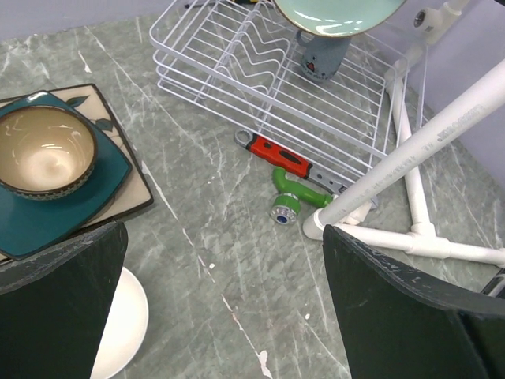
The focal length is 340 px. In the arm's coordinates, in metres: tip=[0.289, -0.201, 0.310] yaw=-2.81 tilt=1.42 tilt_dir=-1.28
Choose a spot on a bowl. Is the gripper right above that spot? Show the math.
Bowl: pixel (39, 141)
Spot straight below the gripper: (162, 329)
Error right in the image ~ -0.171 m
Error up in the image ~ 0.188 m
Image right, in the arm's axes = (cos(yaw), sin(yaw)) = (cos(-2.81), sin(-2.81)) = (-0.946, -0.326)
Image up, in the arm's axes = (-sin(yaw), cos(yaw)) = (0.326, -0.946)
Move = error right * image right + error up * image up = -0.171 * (-0.946, -0.326) + 0.188 * (0.326, -0.946) = (0.223, -0.122) m
Target = tip + move = (0.289, -0.201) + (0.223, -0.122) = (0.512, -0.323) m
Distance to move = sqrt(0.223**2 + (-0.122)**2) = 0.254 m
Lined up (within 0.02 m)? 0.254 >= 0.02, so no
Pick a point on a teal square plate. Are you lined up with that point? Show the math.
Teal square plate: pixel (16, 224)
Spot straight below the gripper: (162, 329)
Error right in the image ~ -0.174 m
Error up in the image ~ 0.092 m
Image right, in the arm's axes = (cos(yaw), sin(yaw)) = (cos(-2.81), sin(-2.81)) = (-0.946, -0.326)
Image up, in the arm's axes = (-sin(yaw), cos(yaw)) = (0.326, -0.946)
Move = error right * image right + error up * image up = -0.174 * (-0.946, -0.326) + 0.092 * (0.326, -0.946) = (0.195, -0.030) m
Target = tip + move = (0.289, -0.201) + (0.195, -0.030) = (0.484, -0.231) m
Distance to move = sqrt(0.195**2 + (-0.030)**2) = 0.197 m
Lined up (within 0.02 m)? 0.197 >= 0.02, so no
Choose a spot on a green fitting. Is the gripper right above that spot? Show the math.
Green fitting: pixel (288, 185)
Spot straight below the gripper: (162, 329)
Error right in the image ~ 0.158 m
Error up in the image ~ 0.205 m
Image right, in the arm's axes = (cos(yaw), sin(yaw)) = (cos(-2.81), sin(-2.81)) = (-0.946, -0.326)
Image up, in the arm's axes = (-sin(yaw), cos(yaw)) = (0.326, -0.946)
Move = error right * image right + error up * image up = 0.158 * (-0.946, -0.326) + 0.205 * (0.326, -0.946) = (-0.083, -0.245) m
Target = tip + move = (0.289, -0.201) + (-0.083, -0.245) = (0.206, -0.446) m
Distance to move = sqrt((-0.083)**2 + (-0.245)**2) = 0.259 m
Lined up (within 0.02 m)? 0.259 >= 0.02, so no
